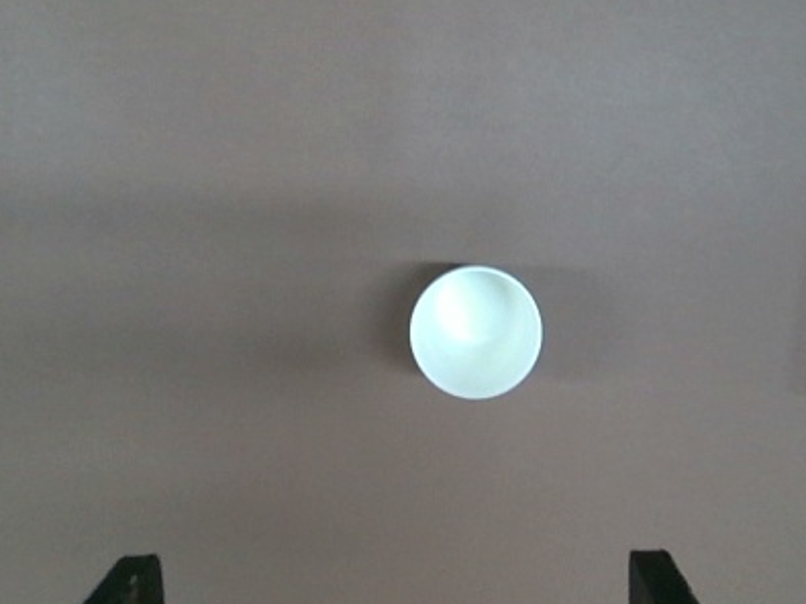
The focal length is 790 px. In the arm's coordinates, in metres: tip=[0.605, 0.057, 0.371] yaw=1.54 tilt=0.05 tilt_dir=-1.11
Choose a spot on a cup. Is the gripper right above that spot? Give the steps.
Cup: at (476, 323)
Where the gripper would land: (446, 307)
Error right in the image: about 0.016 m
Error up in the image: about -0.011 m
Image right, in the arm's axes = (cos(yaw), sin(yaw)) = (cos(1.54), sin(1.54)) = (0.031, 1.000)
Image up, in the arm's axes = (-sin(yaw), cos(yaw)) = (-1.000, 0.031)
Move = error right * image right + error up * image up = 0.016 * (0.031, 1.000) + (-0.011) * (-1.000, 0.031) = (0.011, 0.016) m
New position = tip + move = (0.605, 0.057) + (0.011, 0.016) = (0.616, 0.073) m
Distance to move = sqrt(0.011^2 + 0.016^2) = 0.019 m
Lined up (within 0.02 m)? 0.019 < 0.02, so yes
